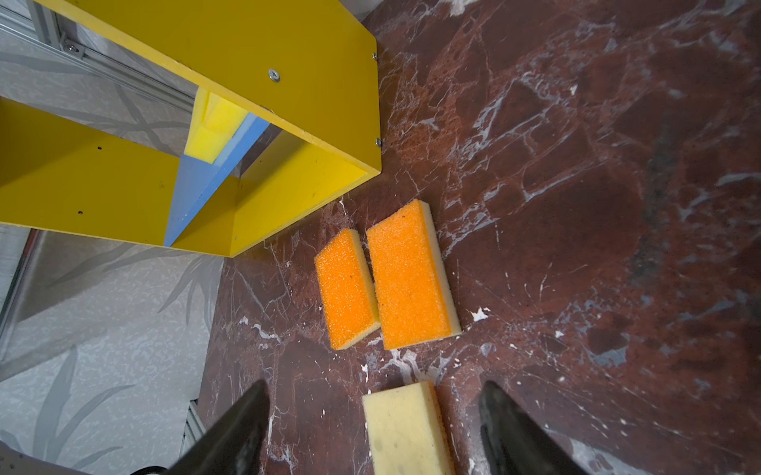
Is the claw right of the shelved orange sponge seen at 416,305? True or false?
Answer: False
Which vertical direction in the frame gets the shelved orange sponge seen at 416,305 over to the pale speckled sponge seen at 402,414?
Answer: Down
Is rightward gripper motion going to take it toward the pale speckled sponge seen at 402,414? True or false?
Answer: True
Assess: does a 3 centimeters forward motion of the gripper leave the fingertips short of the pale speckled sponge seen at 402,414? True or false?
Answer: True
